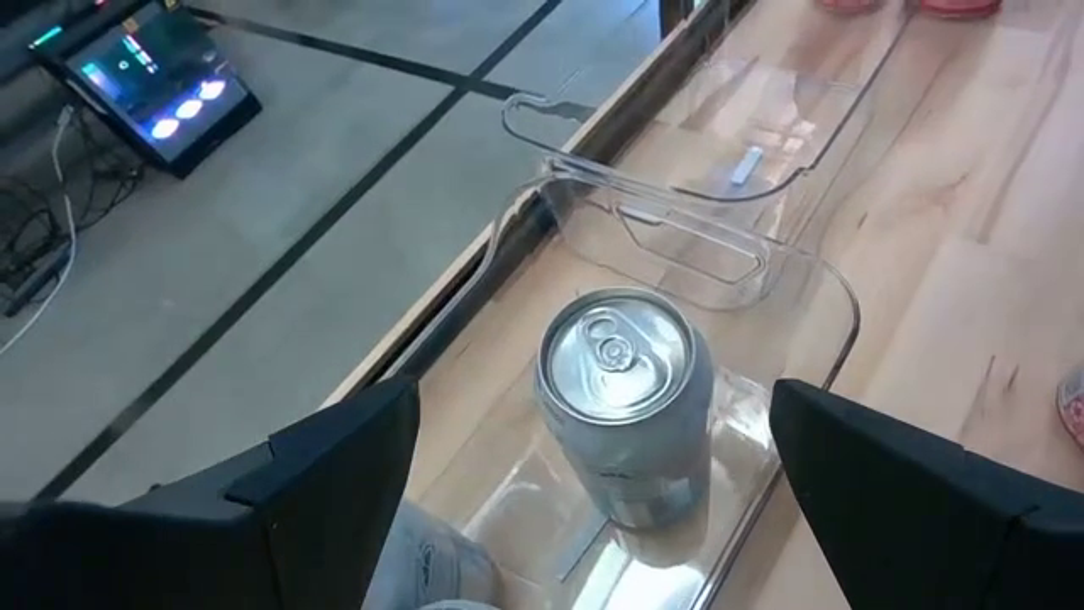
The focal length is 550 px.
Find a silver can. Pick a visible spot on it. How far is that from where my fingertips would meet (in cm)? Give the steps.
Where the fingertips would meet: at (598, 406), depth: about 11.0 cm
Silver can: at (622, 399), depth: about 18.3 cm
Ahead = object depth - fingertip depth = 18.3 - 11.0 = 7.3 cm
Right of the fingertips: about 1.5 cm
Down from the fingertips: about 1.1 cm
Straight-line distance = sqrt(ahead^2 + right^2 + down^2) = sqrt(7.3^2 + 1.5^2 + 1.1^2) = 7.5 cm
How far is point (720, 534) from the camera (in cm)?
26.5
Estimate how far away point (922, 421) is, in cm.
27.3
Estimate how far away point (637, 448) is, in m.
0.19
